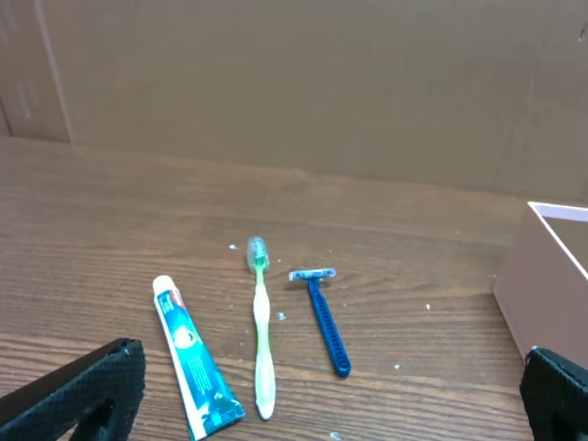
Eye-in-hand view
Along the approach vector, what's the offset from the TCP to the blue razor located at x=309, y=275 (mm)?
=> 241 mm
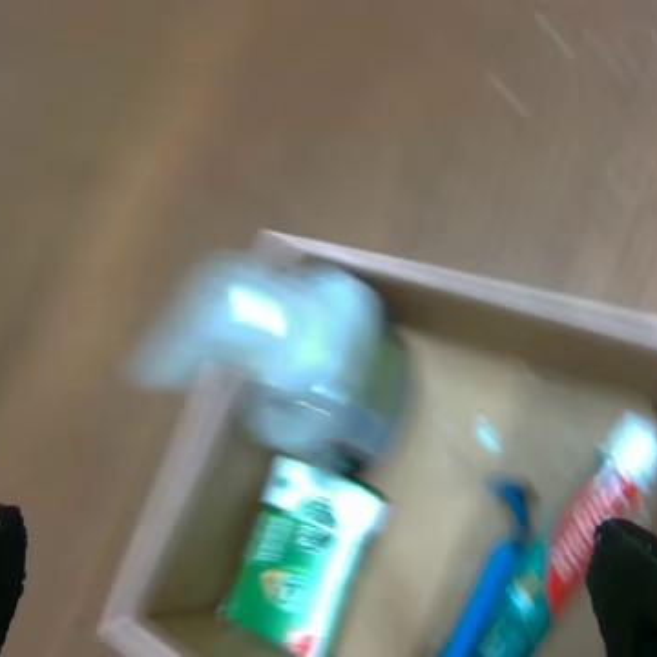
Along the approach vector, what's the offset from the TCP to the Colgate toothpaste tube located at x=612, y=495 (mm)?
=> 139 mm
